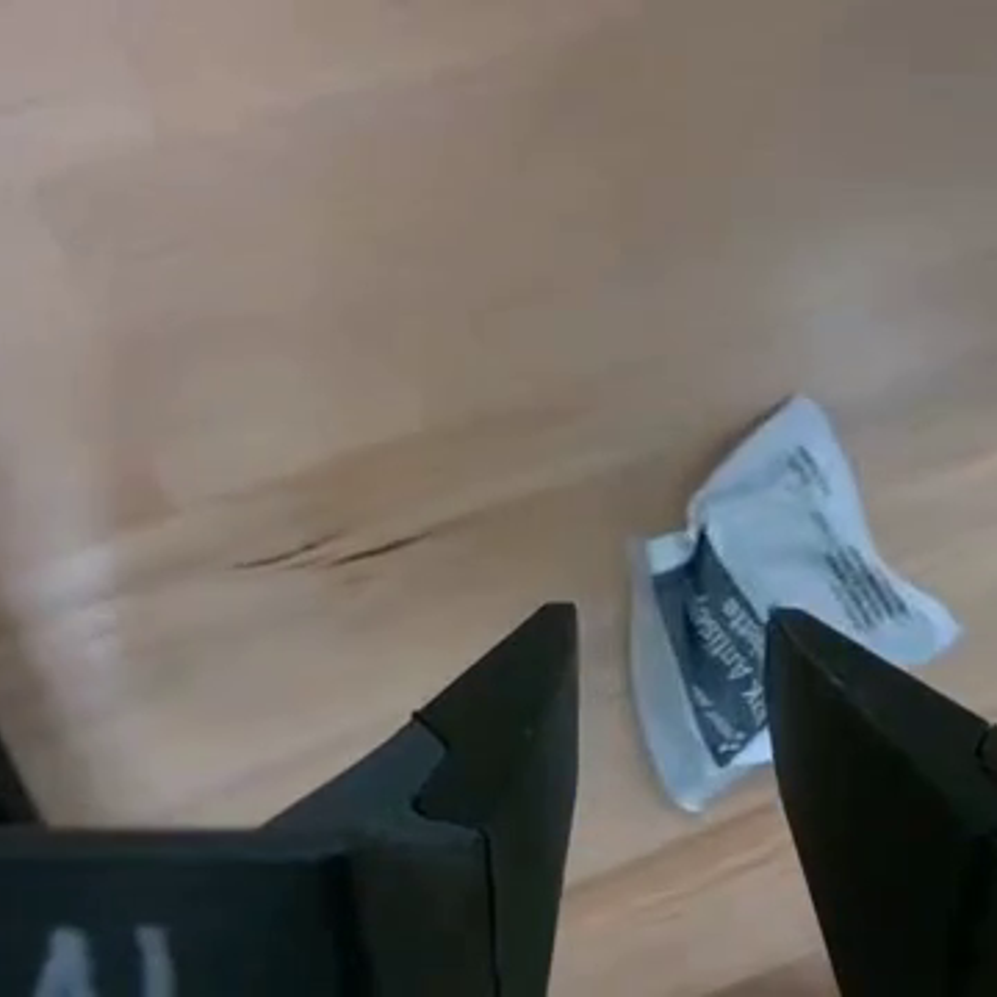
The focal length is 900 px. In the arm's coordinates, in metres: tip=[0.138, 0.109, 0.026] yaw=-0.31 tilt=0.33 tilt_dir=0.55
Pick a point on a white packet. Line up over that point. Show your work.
White packet: pixel (774, 549)
Going straight down, the gripper lands at: (631, 615)
Offset right in the image ≈ 0.022 m
Offset up in the image ≈ 0.009 m
Image right, in the arm's axes = (cos(yaw), sin(yaw)) = (cos(-0.31), sin(-0.31)) = (0.952, -0.305)
Image up, in the arm's axes = (-sin(yaw), cos(yaw)) = (0.305, 0.952)
Move = offset right × image right + offset up × image up = 0.022 × (0.952, -0.305) + 0.009 × (0.305, 0.952) = (0.024, 0.002) m
Target = tip + move = (0.138, 0.109) + (0.024, 0.002) = (0.162, 0.111) m
Distance to move = √(0.024² + 0.002²) = 0.024 m
Lined up before moving (within 0.02 m)? 0.024 ≥ 0.02, so no
